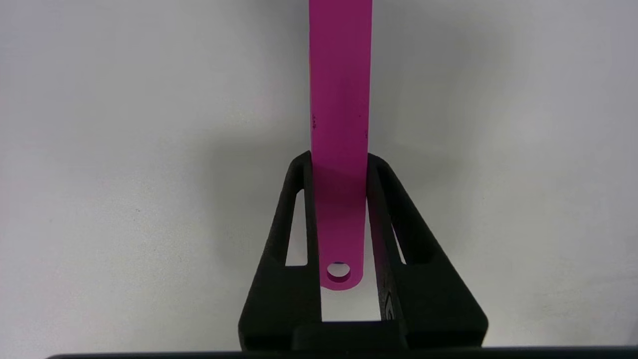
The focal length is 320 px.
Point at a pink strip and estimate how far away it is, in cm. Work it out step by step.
Pixel: (339, 99)
Edges: (311, 145), (367, 145)
Span in pixels = 367 - 311 = 56 px
Real span ~ 1.9 cm
Depth = focal length * real span / span in pixels = 320 * 1.9 / 56 = 10.9 cm
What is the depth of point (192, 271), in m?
0.139
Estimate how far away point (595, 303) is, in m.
0.152
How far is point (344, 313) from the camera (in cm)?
14.6
